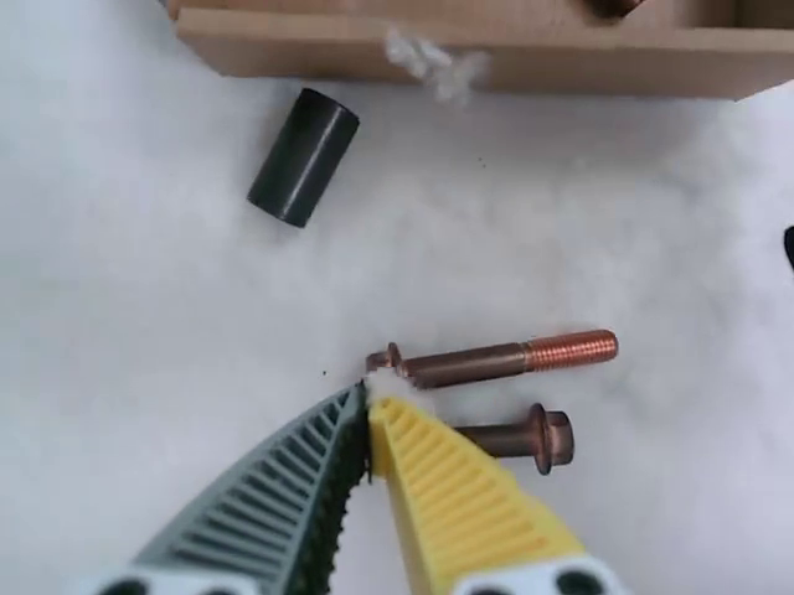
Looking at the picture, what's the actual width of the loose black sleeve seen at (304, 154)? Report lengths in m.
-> 0.019 metres
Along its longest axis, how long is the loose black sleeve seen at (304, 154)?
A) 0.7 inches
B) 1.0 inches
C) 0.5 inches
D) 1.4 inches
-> D)
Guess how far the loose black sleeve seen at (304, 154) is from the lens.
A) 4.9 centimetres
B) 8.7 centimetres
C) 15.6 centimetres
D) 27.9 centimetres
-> C)
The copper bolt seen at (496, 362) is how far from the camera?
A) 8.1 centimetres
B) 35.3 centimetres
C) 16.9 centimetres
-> C)
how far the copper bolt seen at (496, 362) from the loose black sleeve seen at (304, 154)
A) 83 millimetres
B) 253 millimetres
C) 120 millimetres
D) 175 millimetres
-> A)
